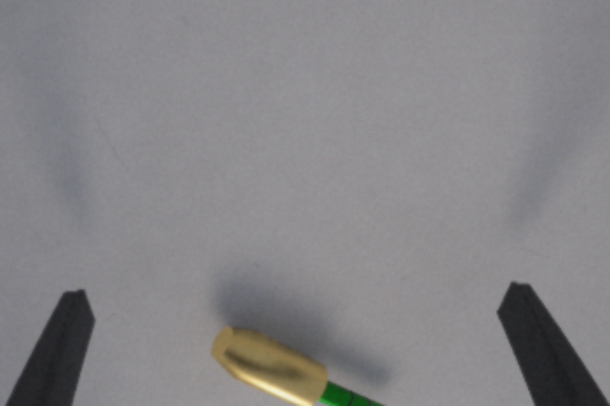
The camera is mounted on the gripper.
Give the straight-line distance between point 210,9 and the tool tip. Report lengths in millimetres.
62 mm
Left/right offset of the plug with respect to the end effector? Report lengths in millimetres.
left: 3 mm
How far is the plug from me, looking through this camera? Report lengths in millimetres.
107 mm
